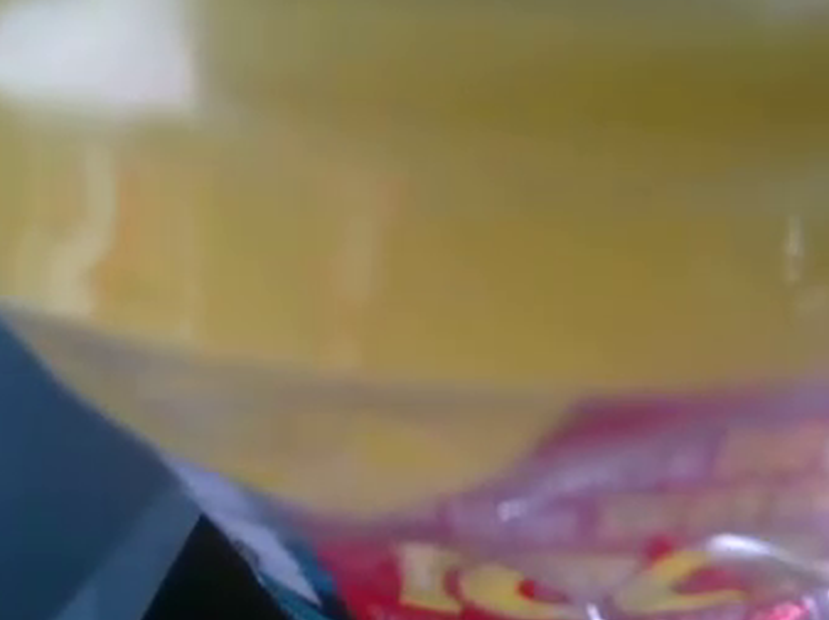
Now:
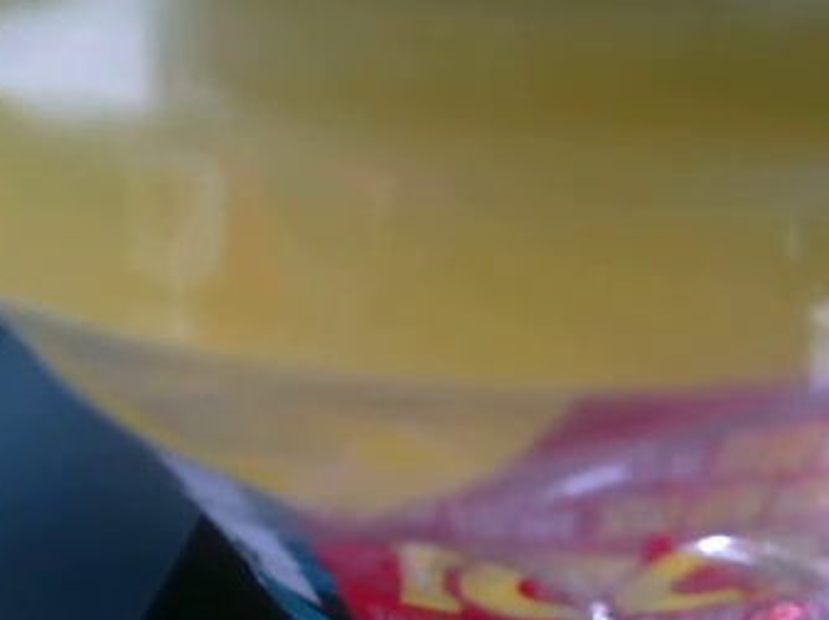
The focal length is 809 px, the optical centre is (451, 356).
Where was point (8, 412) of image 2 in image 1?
out of view
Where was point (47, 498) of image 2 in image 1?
out of view
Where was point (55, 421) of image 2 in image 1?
out of view
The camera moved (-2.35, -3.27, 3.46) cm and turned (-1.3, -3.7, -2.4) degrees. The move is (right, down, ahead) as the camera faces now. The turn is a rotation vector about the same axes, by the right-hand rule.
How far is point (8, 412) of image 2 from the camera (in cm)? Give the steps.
In image 1: out of view, so can't triangulate
Depth ≈ 27.3 cm
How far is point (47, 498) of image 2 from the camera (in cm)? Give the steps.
In image 1: out of view, so can't triangulate
Depth ≈ 26.0 cm
